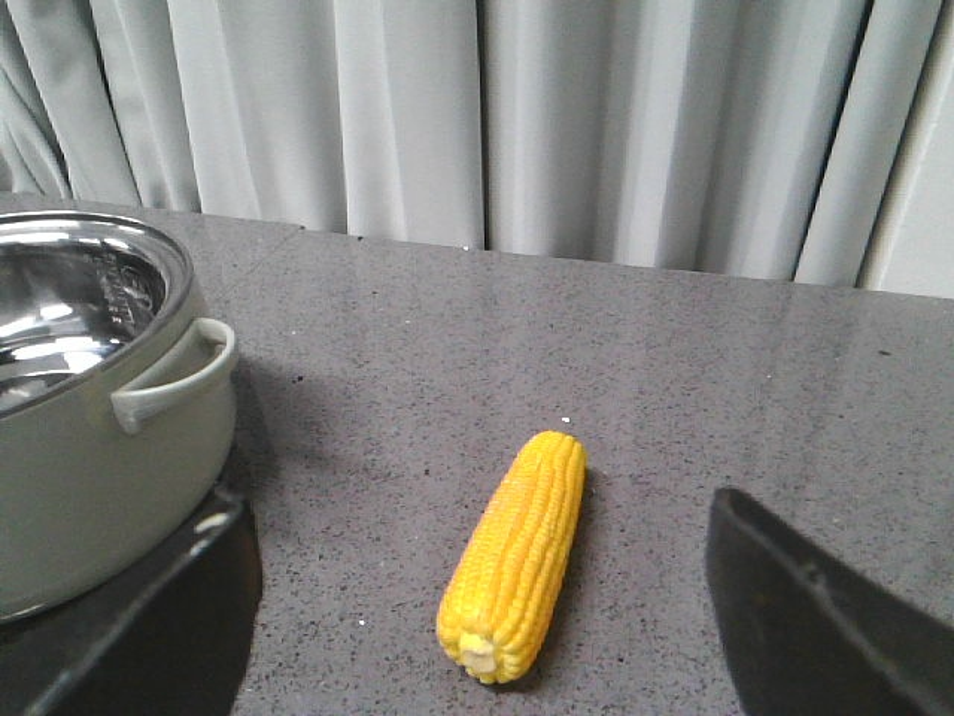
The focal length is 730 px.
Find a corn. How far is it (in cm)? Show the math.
Location: (501, 592)
Endpoints: (472, 537), (562, 573)
Apparent size = sqrt((562 - 472)**2 + (573 - 537)**2) = 97 px
Real size ~ 4.8 cm
Depth = focal length * real size / apparent size = 730 * 4.8 / 97 = 36.1 cm
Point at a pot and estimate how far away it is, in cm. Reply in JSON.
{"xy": [117, 399], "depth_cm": 34.1}
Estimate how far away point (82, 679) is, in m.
0.066
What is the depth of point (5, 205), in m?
0.846
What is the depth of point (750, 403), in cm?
52.6
